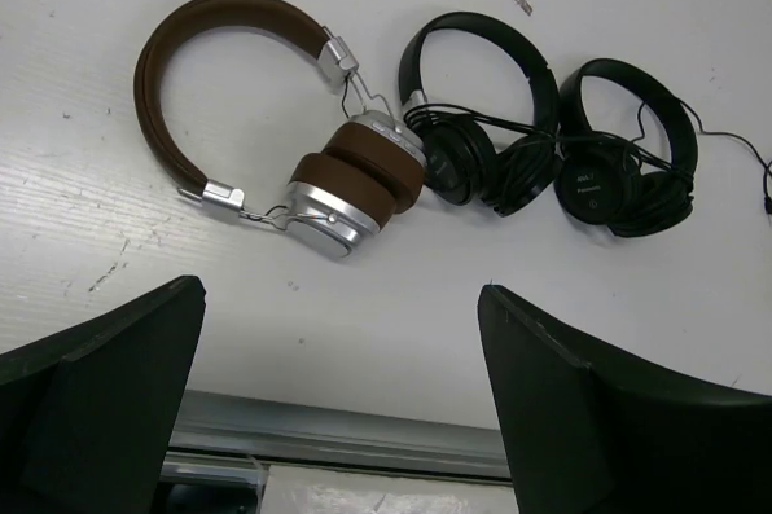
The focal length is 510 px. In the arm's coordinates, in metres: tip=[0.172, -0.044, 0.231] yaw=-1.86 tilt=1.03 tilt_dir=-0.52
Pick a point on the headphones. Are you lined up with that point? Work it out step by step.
Headphones: at (346, 189)
Where the gripper would land if lowered vertically: (234, 288)
Offset right in the picture ≈ 0.057 m
Offset up in the picture ≈ 0.063 m
Picture right, in the arm's axes = (cos(yaw), sin(yaw)) = (cos(-1.86), sin(-1.86)) = (-0.285, -0.958)
Picture up, in the arm's axes = (-sin(yaw), cos(yaw)) = (0.958, -0.285)
Move = offset right * picture right + offset up * picture up = 0.057 * (-0.285, -0.958) + 0.063 * (0.958, -0.285) = (0.044, -0.073) m
Goal = tip + move = (0.172, -0.044) + (0.044, -0.073) = (0.216, -0.117) m
Length of the move = sqrt(0.044^2 + (-0.073)^2) = 0.085 m
Lined up (within 0.02 m)? 0.085 >= 0.02, so no
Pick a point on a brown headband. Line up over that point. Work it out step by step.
Brown headband: at (219, 9)
Where the gripper would land if lowered vertically: (234, 288)
Offset right in the picture ≈ -0.021 m
Offset up in the picture ≈ 0.189 m
Picture right, in the arm's axes = (cos(yaw), sin(yaw)) = (cos(-1.86), sin(-1.86)) = (-0.285, -0.958)
Picture up, in the arm's axes = (-sin(yaw), cos(yaw)) = (0.958, -0.285)
Move = offset right * picture right + offset up * picture up = -0.021 * (-0.285, -0.958) + 0.189 * (0.958, -0.285) = (0.187, -0.034) m
Goal = tip + move = (0.172, -0.044) + (0.187, -0.034) = (0.359, -0.078) m
Length of the move = sqrt(0.187^2 + (-0.034)^2) = 0.190 m
Lined up to begin with (within 0.02 m)? 0.190 >= 0.02, so no
